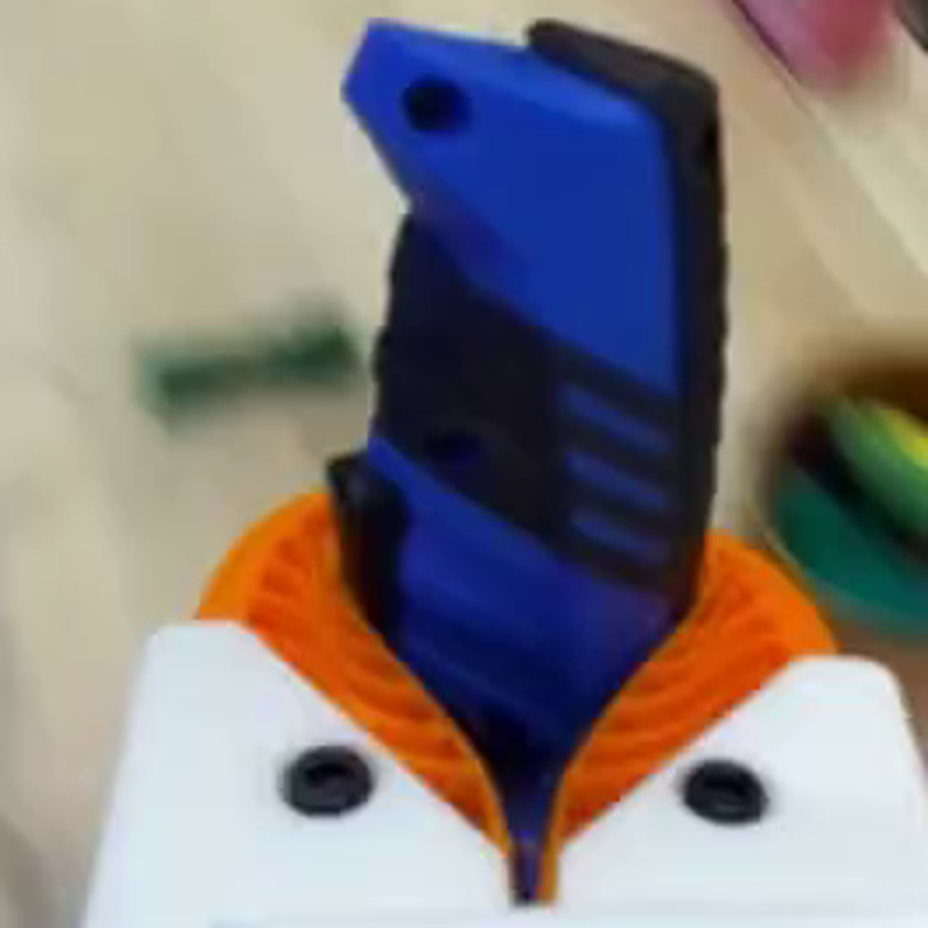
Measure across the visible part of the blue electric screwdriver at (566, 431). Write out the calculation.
Real size: about 4.4 cm
Edges: (371, 424), (717, 437)
Size in the image = sqrt((717 - 371)^2 + (437 - 424)^2) = 346 px
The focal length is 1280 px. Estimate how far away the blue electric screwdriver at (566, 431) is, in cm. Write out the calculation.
Depth = focal length * real size / size in the image = 1280 * 4.4 / 346 = 16.3 cm
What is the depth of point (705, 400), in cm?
15.4
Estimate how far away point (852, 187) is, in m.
0.681
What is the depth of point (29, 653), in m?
0.514
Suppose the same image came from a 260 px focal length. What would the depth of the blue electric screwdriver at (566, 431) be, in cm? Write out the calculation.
Depth = focal length * real size / size in the image = 260 * 4.4 / 346 = 3.3 cm
